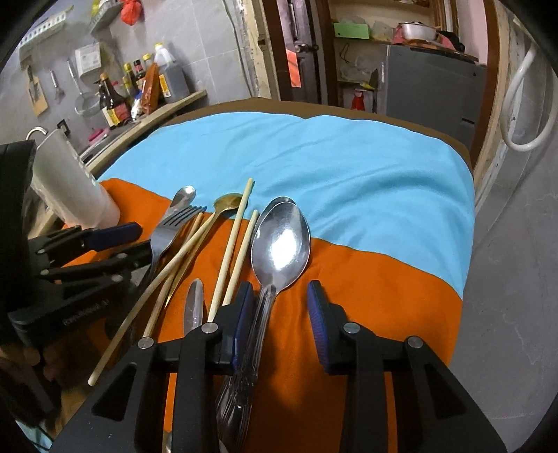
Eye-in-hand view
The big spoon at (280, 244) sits 13.3 cm from the camera.
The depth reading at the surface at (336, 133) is 18.4 cm.
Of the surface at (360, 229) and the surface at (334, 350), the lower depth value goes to the surface at (334, 350).
